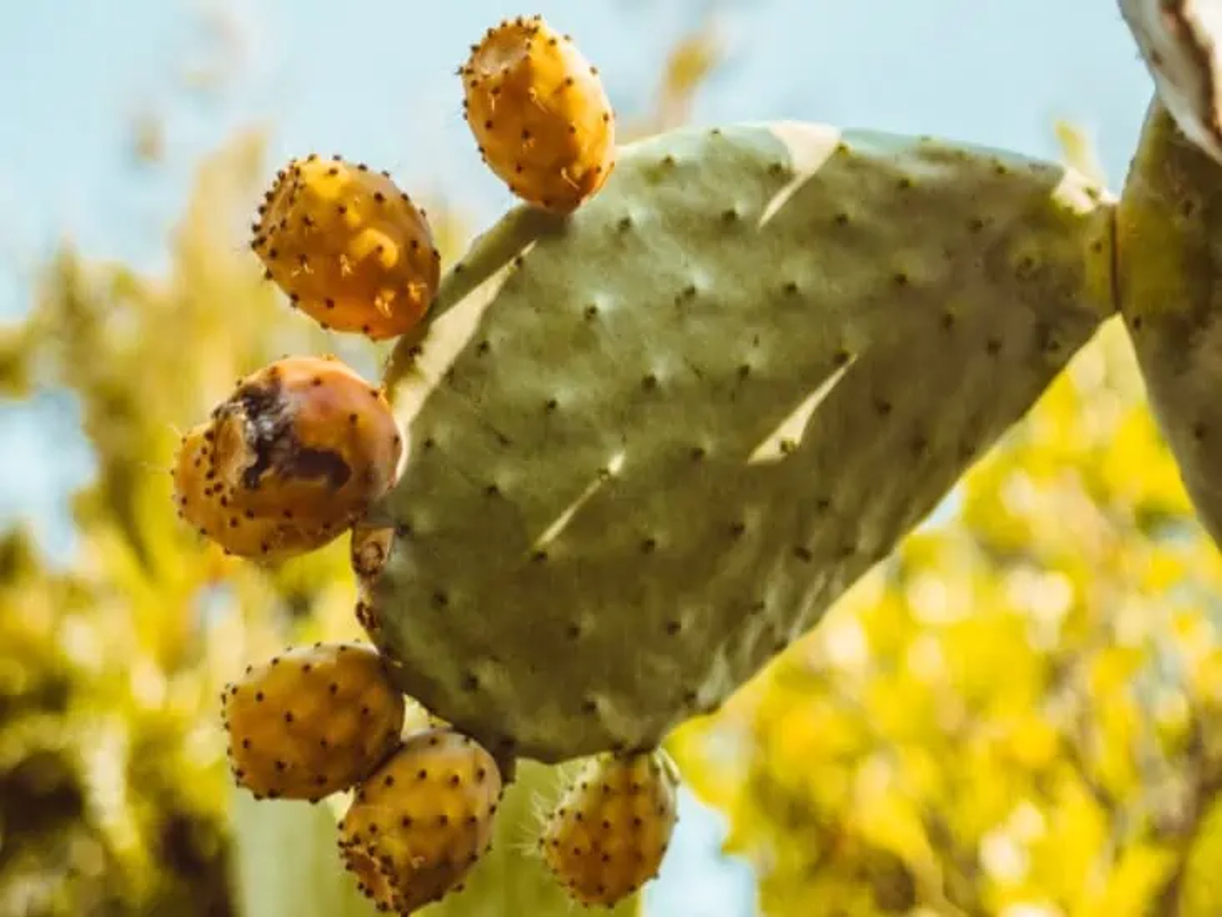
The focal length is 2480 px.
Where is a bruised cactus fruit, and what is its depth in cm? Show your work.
Position in the image: (287, 460)
Endpoints: (186, 520), (386, 401)
Size in the image = √((386 − 186)² + (520 − 401)²) = 233 px
Physical size ≈ 7.0 cm
Distance from the camera = focal length × physical size / size in the image = 2480 × 7.0 / 233 = 74.5 cm
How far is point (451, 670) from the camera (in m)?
0.80
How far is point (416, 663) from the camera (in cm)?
78.7
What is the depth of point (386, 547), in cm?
79.1
